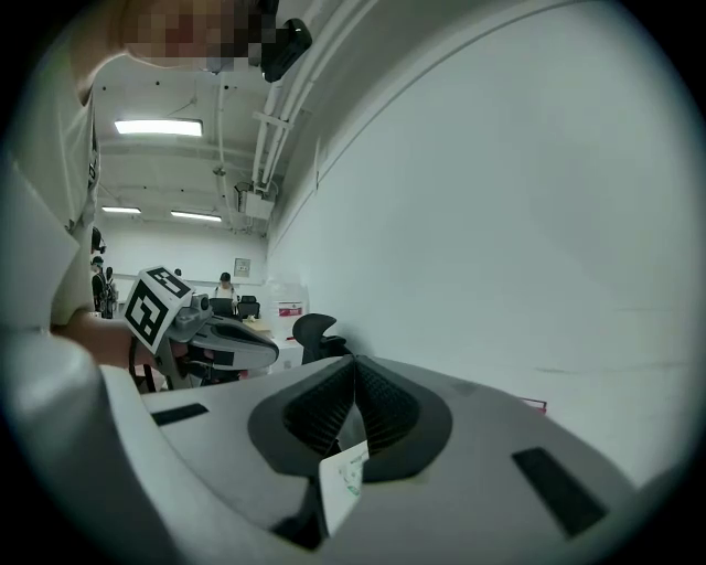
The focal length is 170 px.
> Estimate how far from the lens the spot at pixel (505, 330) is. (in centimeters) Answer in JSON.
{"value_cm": 27.0}
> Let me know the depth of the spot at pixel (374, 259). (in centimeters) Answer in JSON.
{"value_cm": 64.9}
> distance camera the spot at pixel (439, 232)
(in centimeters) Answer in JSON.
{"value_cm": 42.2}
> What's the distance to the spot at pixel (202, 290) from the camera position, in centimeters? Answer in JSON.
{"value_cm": 392.5}
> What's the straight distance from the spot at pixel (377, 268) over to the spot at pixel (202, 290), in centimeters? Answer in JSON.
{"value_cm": 565.6}
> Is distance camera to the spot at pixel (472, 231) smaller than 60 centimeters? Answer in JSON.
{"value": true}
